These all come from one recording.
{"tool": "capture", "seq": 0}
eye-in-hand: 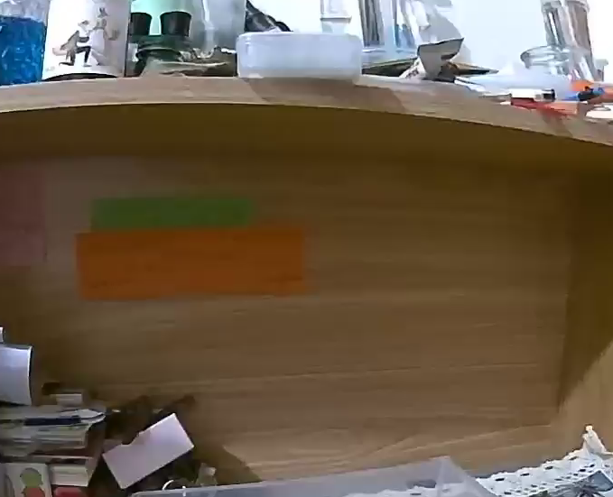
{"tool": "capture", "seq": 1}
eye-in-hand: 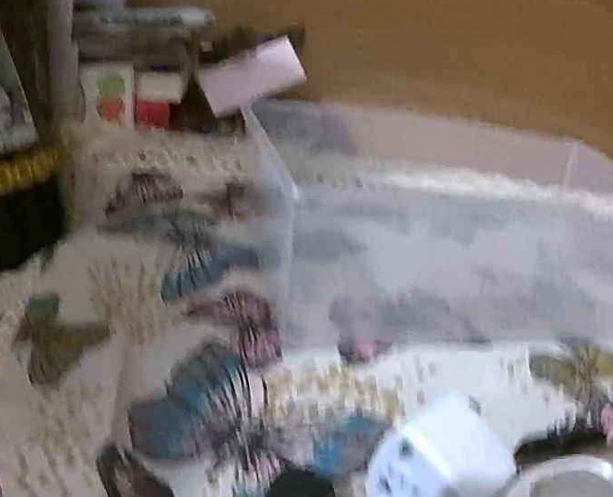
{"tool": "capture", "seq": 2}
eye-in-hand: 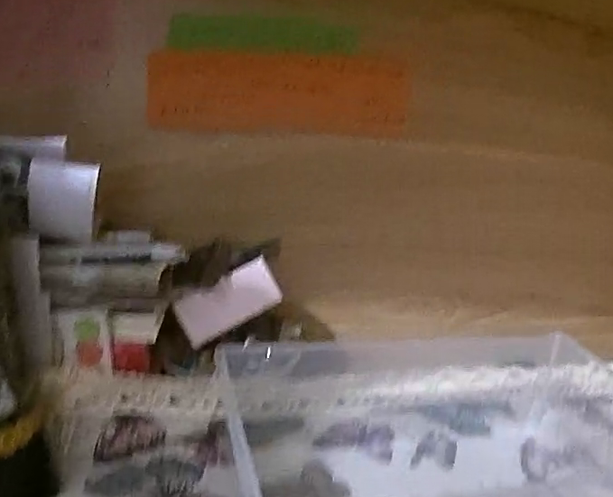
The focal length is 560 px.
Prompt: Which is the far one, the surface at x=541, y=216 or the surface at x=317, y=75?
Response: the surface at x=541, y=216

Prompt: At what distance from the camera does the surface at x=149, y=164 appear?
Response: 0.419 m

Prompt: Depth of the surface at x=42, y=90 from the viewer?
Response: 0.385 m

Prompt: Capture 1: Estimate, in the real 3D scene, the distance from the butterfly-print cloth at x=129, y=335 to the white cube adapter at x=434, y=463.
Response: 0.145 m

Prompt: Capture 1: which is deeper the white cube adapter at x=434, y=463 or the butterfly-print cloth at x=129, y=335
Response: the butterfly-print cloth

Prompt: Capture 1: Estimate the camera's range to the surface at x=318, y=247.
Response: 0.211 m

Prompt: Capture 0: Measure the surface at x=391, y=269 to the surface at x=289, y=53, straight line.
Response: 0.311 m

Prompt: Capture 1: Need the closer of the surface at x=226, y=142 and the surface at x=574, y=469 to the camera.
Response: the surface at x=574, y=469

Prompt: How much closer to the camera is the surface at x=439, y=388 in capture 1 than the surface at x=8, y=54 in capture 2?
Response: 0.149 m

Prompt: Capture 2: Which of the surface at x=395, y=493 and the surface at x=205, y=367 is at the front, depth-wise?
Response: the surface at x=395, y=493

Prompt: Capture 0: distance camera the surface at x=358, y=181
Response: 0.530 m

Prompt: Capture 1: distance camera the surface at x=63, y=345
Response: 0.220 m

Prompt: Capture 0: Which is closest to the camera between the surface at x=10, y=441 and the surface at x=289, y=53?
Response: the surface at x=289, y=53

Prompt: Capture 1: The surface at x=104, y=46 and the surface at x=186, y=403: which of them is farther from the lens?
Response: the surface at x=104, y=46

